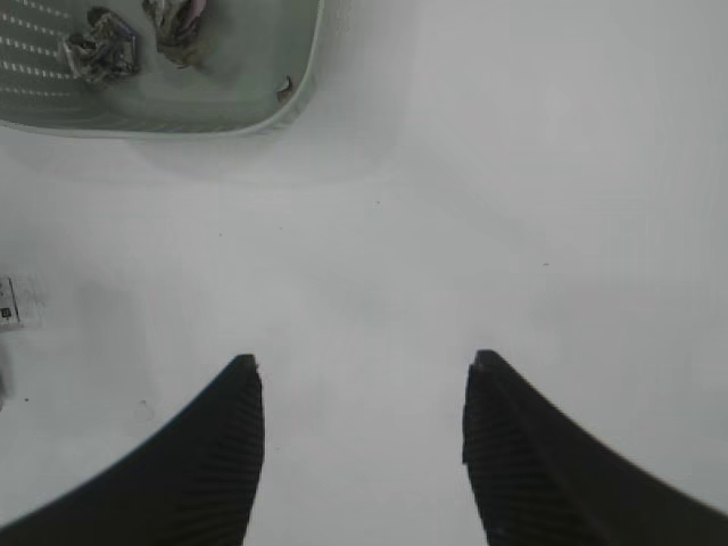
fingertip-to-basket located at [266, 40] displacement = left: 0.046 m, up: 0.052 m and forward: 0.224 m
